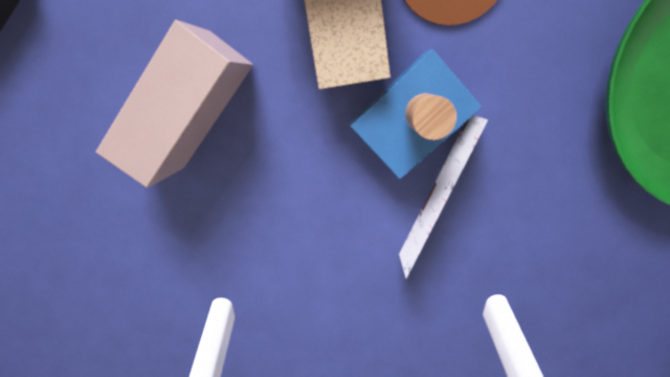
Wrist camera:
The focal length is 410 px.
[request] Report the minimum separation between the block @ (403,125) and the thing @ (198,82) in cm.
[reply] 9.7 centimetres
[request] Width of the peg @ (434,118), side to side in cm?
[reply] 3.0 centimetres
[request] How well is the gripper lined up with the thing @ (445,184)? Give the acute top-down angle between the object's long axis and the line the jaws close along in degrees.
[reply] 67 degrees
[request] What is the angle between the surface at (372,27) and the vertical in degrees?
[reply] 90 degrees
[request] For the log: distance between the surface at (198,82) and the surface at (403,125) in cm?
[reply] 15.9 centimetres
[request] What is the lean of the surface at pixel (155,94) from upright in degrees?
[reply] 90 degrees
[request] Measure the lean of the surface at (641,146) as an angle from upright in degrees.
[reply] 69 degrees
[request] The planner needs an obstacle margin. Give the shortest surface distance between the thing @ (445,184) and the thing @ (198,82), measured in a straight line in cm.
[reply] 18.9 centimetres
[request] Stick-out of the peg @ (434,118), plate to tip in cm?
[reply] 4.0 centimetres
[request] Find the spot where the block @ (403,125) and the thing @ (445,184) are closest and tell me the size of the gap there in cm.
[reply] 0.5 centimetres
